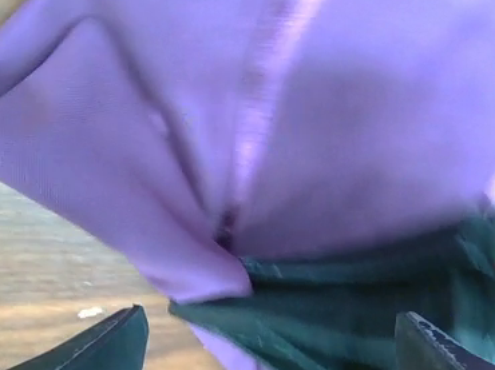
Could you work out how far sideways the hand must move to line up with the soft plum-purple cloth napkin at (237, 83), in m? Close to 0.014 meters left.
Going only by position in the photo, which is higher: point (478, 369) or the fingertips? In the photo, the fingertips appear higher than point (478, 369).
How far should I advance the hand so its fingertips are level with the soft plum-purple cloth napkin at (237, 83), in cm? 9.2 centimeters.
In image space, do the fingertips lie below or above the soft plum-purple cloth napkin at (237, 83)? The fingertips appear below the soft plum-purple cloth napkin at (237, 83) in the 2D image.
